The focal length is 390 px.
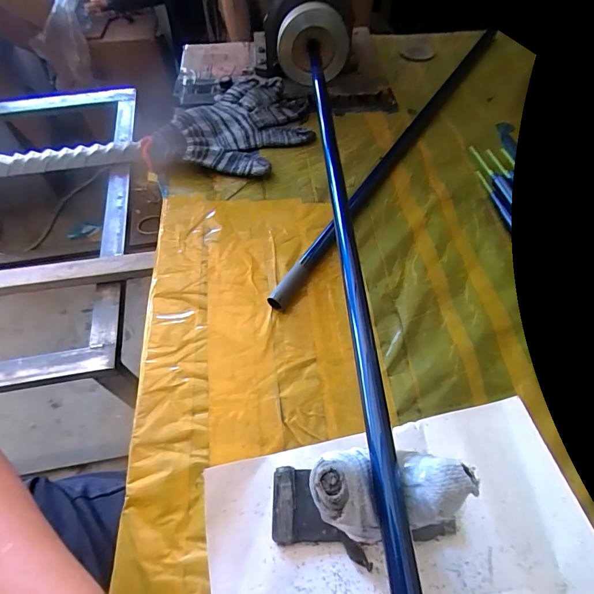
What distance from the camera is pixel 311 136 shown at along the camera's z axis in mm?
418

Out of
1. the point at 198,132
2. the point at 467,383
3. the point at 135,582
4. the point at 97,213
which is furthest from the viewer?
the point at 97,213

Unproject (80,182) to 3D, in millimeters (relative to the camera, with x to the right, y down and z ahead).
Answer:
(-736, -389, 1315)

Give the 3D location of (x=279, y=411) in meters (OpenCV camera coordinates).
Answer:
(-0.012, 0.080, 0.272)

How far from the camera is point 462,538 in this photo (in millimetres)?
232

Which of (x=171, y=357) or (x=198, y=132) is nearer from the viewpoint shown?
(x=171, y=357)

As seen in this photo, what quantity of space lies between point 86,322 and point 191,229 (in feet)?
3.032

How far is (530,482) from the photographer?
0.809 feet

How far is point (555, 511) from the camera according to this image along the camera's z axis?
0.235 metres

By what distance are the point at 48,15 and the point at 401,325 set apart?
4.548ft

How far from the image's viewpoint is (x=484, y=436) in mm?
263

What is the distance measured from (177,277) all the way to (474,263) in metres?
0.257

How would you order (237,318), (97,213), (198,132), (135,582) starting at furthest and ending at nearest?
(97,213), (198,132), (237,318), (135,582)

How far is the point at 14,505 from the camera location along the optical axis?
7.81 inches

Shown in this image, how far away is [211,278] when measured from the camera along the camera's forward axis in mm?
330

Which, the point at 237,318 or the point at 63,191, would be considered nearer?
the point at 237,318

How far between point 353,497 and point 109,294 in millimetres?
546

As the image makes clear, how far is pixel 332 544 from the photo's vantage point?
9.10 inches

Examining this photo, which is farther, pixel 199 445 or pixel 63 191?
pixel 63 191

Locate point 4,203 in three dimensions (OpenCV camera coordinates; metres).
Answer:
(-1.018, -0.324, 1.346)

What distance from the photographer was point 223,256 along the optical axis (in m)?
0.341

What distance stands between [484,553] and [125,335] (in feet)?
3.442
